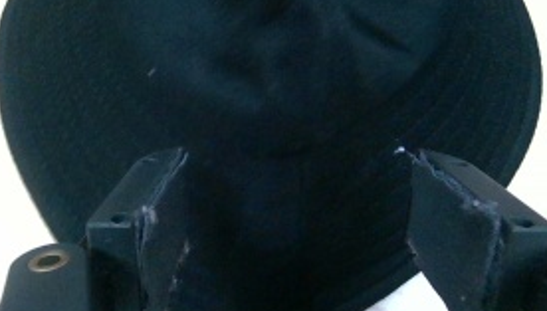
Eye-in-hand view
Prompt: The point at (427,60) — depth (millimeters)?
Response: 186 millimetres.

Prompt: What's the distance to the point at (454,248) from the camera position (millimeters)?
Response: Estimated at 87 millimetres.

Prompt: Need depth of the point at (10,78) from the camera. [millimeters]
Response: Roughly 176 millimetres.

